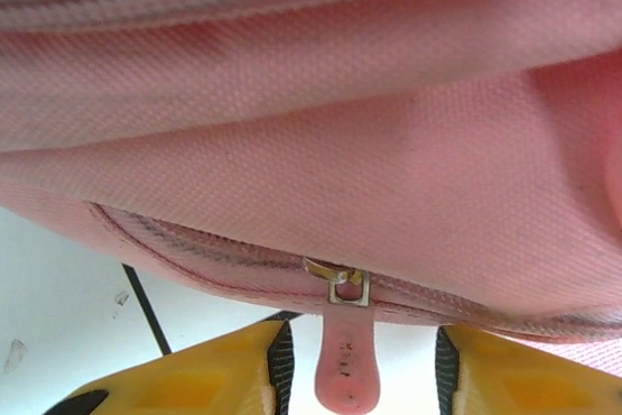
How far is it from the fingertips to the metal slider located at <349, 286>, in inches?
About 0.7 inches.
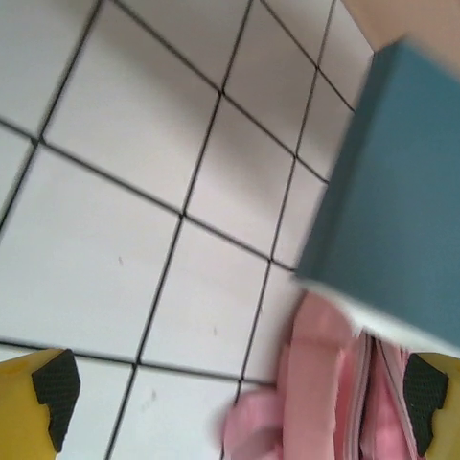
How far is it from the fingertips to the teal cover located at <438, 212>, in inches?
About 3.5 inches.
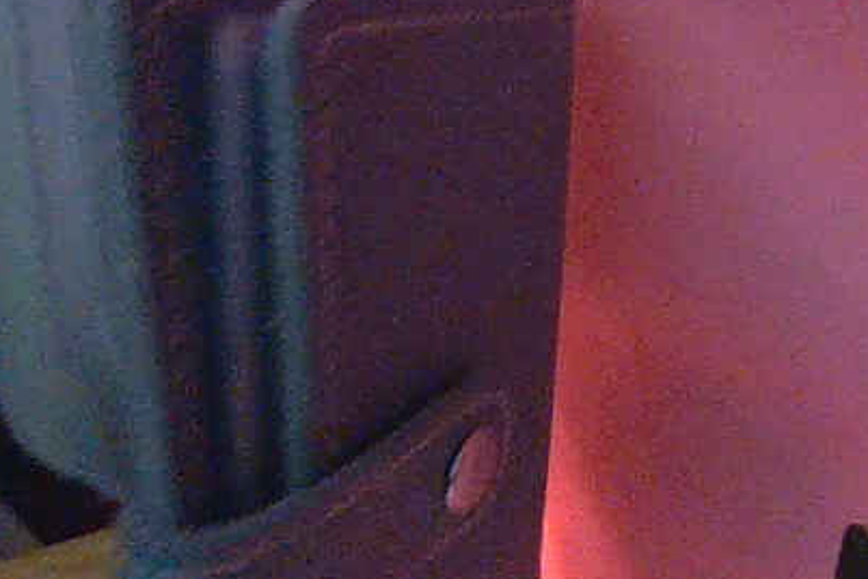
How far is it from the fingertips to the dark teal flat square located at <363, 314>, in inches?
About 1.4 inches.
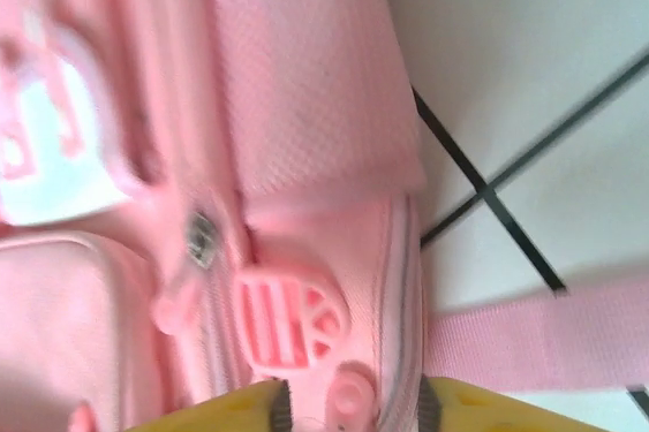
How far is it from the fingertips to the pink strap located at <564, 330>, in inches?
About 2.7 inches.
